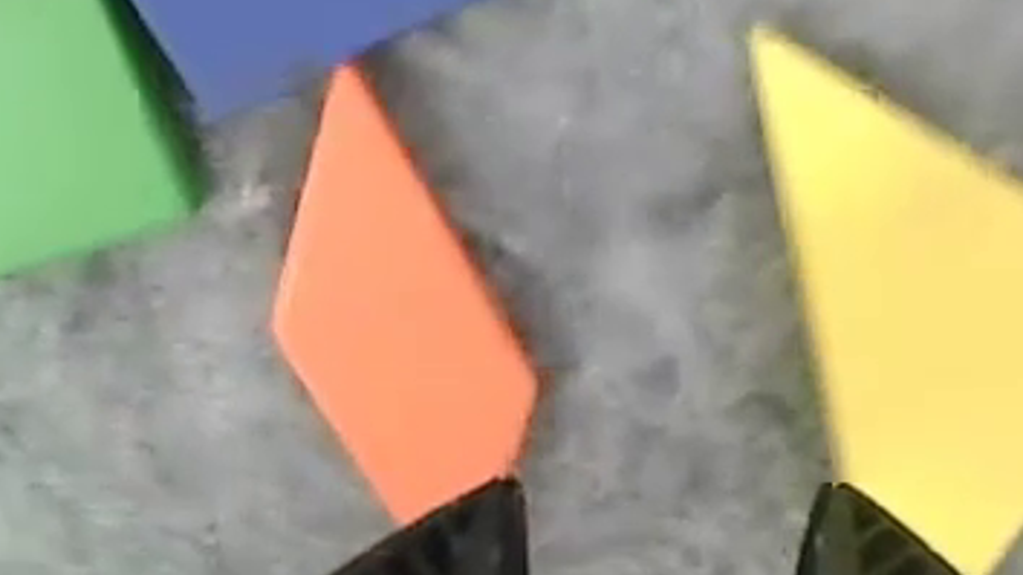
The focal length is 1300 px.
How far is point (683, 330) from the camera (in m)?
0.178
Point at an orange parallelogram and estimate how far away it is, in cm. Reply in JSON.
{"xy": [400, 339], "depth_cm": 16.5}
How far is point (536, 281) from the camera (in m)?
0.174
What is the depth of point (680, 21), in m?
0.164
